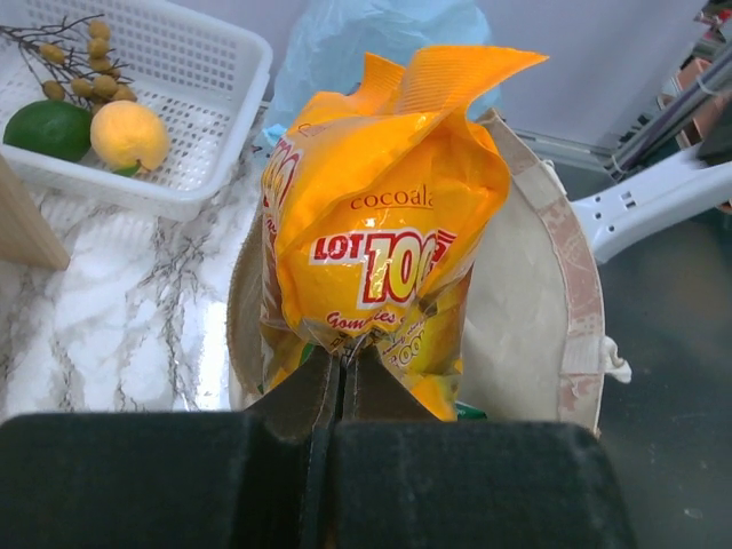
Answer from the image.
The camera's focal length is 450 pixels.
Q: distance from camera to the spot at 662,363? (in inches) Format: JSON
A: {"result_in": 24.2}
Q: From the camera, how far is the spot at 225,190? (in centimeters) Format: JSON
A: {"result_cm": 55.8}
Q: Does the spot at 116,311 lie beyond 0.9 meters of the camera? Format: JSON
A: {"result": false}
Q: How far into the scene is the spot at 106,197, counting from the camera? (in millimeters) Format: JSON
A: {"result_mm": 494}
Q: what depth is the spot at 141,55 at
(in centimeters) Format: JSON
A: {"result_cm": 56.6}
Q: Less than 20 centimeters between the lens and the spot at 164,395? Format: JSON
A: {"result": false}
